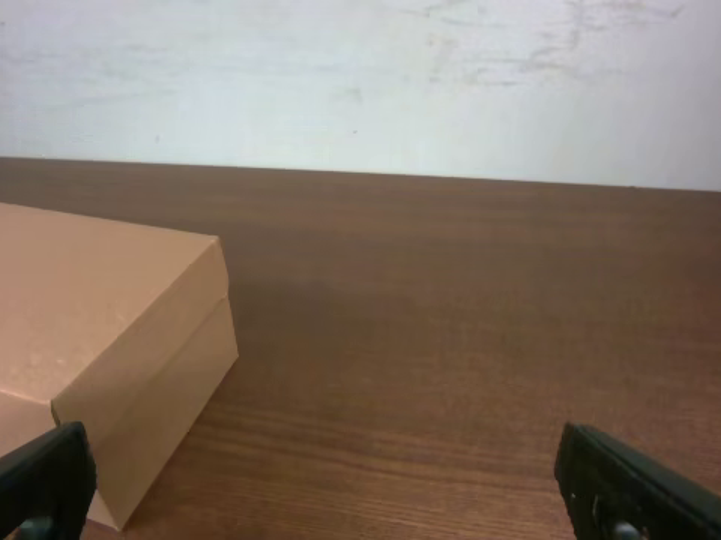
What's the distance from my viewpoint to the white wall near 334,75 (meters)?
0.563

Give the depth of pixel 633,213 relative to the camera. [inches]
21.3

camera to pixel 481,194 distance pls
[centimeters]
57.5

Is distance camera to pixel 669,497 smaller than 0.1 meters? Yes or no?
Yes

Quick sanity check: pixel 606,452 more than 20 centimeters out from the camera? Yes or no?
No

